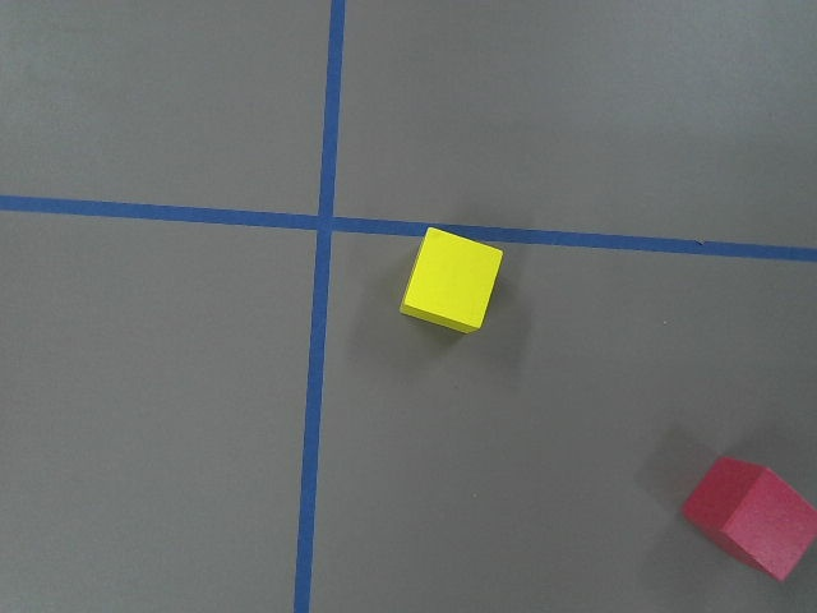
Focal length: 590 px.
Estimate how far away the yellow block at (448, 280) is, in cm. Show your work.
Physical span ≈ 4.9 cm
Endpoints: (413, 269), (490, 293)
Apparent span = √((490 - 413)² + (293 - 269)²) = 81 px
Depth = focal length · physical span / apparent span = 590 · 4.9 / 81 = 35.7 cm
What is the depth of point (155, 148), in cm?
40.0
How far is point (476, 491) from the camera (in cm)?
39.9
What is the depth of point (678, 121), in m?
0.432
